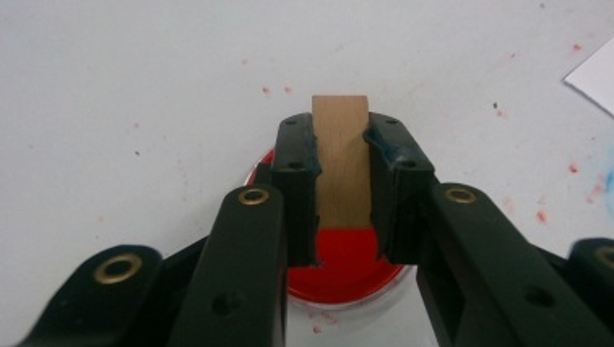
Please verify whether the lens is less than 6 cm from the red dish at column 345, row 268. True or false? False.
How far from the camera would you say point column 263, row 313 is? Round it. 5 cm.
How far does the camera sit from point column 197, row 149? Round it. 18 cm.
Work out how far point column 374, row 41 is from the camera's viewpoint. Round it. 20 cm.
